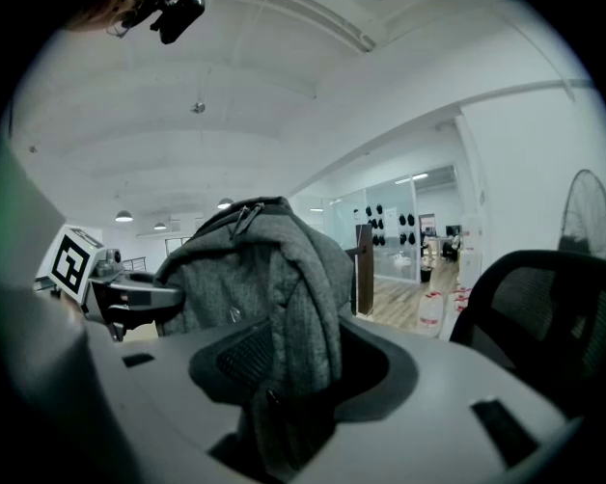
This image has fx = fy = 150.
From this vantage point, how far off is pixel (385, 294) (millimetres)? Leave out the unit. 2501
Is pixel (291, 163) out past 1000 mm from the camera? Yes.
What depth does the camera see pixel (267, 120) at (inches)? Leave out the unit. 97.1
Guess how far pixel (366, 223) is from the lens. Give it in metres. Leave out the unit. 3.690
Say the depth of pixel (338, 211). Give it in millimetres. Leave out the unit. 4532
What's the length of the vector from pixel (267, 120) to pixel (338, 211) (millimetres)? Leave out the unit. 3187
